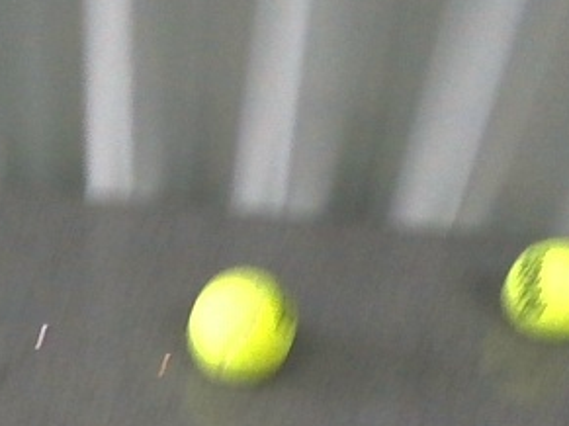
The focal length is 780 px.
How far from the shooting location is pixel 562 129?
71.3 cm

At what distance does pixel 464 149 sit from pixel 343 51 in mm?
133

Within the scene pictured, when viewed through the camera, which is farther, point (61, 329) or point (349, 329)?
point (349, 329)

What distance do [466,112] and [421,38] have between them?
0.232 feet

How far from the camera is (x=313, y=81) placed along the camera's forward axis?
2.130 feet

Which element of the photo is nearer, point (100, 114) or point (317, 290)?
point (317, 290)

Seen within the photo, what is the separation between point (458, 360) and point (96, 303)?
26.0cm

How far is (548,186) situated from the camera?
0.740 metres

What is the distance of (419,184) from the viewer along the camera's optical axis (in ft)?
2.338

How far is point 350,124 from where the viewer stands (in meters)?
0.689

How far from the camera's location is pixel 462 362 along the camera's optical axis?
55.9cm

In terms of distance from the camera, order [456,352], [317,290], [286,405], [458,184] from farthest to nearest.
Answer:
[458,184]
[317,290]
[456,352]
[286,405]

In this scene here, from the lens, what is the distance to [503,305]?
63.2cm

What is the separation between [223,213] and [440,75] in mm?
213

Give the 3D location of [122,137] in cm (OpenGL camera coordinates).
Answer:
(-13.9, 6.4, -66.5)

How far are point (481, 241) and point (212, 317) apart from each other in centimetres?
32.7

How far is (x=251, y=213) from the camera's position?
0.700 metres

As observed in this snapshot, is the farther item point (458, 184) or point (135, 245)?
point (458, 184)

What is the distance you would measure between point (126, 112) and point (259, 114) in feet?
0.367

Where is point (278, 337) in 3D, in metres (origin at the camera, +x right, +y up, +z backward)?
(-0.004, -0.077, -0.481)

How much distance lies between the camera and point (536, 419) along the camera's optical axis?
51.8cm

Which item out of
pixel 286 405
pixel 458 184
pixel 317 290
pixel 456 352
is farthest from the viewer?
pixel 458 184

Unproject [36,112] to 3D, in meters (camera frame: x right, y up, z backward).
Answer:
(-0.223, 0.091, -0.689)
